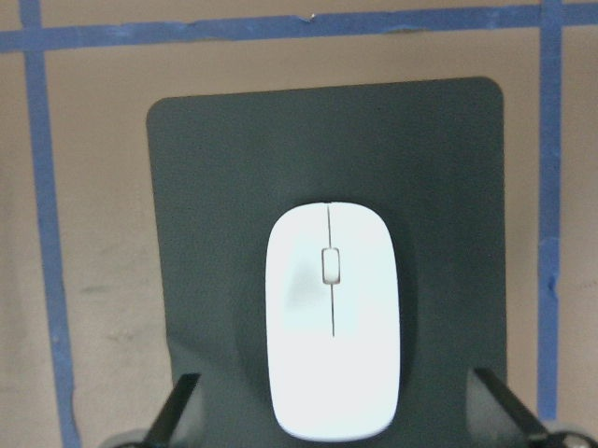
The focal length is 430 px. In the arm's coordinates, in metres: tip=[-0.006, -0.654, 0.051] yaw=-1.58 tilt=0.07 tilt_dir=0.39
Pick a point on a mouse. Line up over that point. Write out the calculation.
Mouse: at (333, 327)
Spot straight below the gripper: (331, 356)
Error right in the image ≈ 0.001 m
Error up in the image ≈ 0.014 m
Image right, in the arm's axes = (cos(yaw), sin(yaw)) = (cos(-1.58), sin(-1.58)) = (-0.009, -1.000)
Image up, in the arm's axes = (-sin(yaw), cos(yaw)) = (1.000, -0.009)
Move = error right · image right + error up · image up = 0.001 · (-0.009, -1.000) + 0.014 · (1.000, -0.009) = (0.014, -0.001) m
Goal = tip + move = (-0.006, -0.654) + (0.014, -0.001) = (0.008, -0.655) m
Length of the move = √(0.014² + (-0.001)²) = 0.014 m
Lined up before moving (within 0.02 m)? 0.014 < 0.02, so yes
